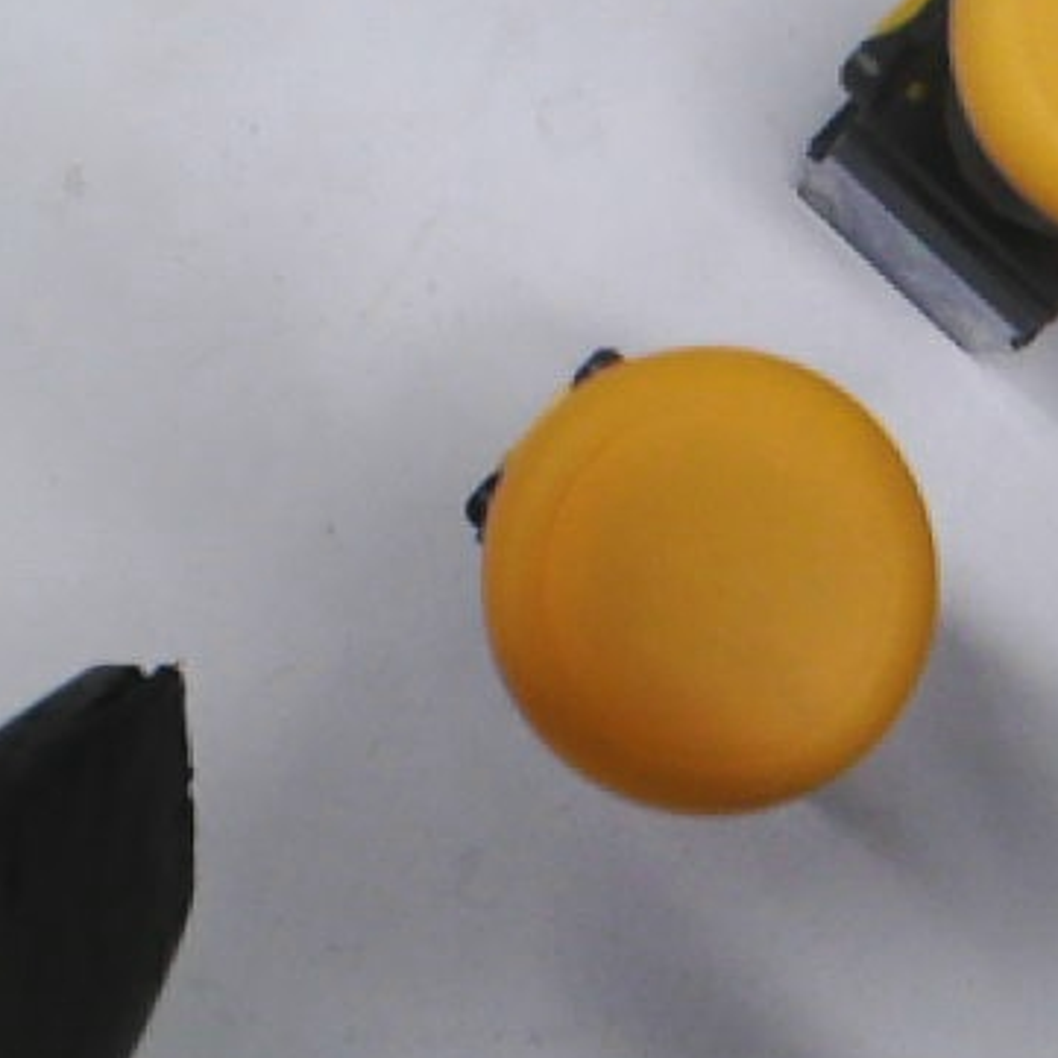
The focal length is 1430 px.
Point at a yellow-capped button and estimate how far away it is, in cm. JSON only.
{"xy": [710, 543], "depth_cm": 11.9}
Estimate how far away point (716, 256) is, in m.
0.197
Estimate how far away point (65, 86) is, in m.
0.192
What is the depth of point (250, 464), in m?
0.191
